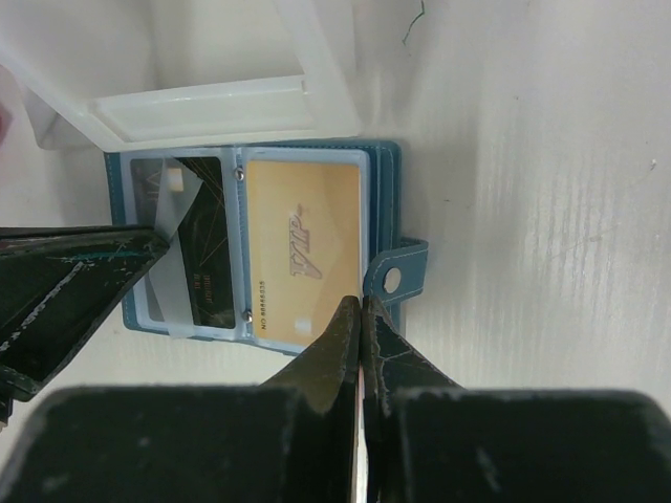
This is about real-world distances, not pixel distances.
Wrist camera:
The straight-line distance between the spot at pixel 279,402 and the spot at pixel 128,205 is 233mm.
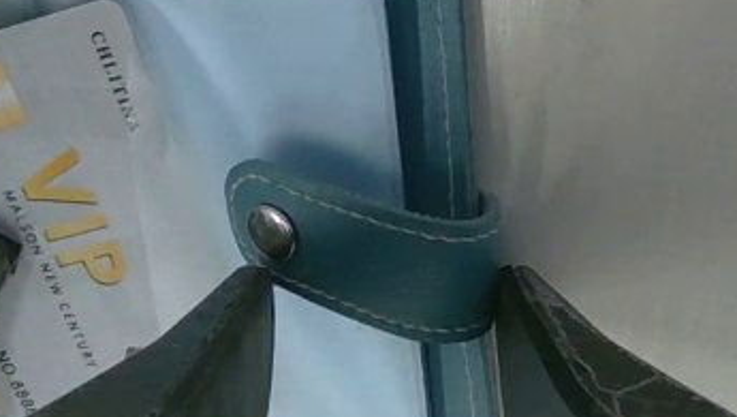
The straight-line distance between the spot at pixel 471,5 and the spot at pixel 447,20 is 4mm.
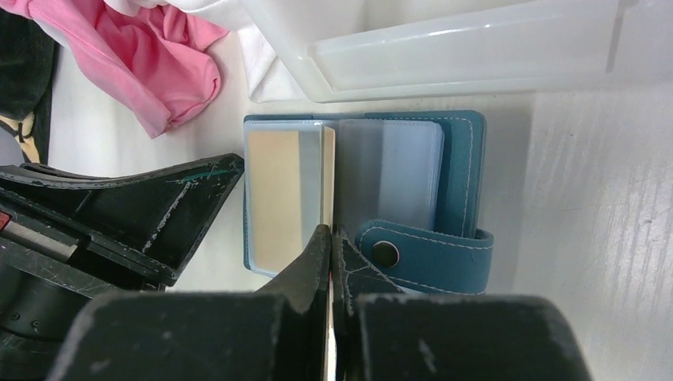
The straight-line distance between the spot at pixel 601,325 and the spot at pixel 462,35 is 116mm.
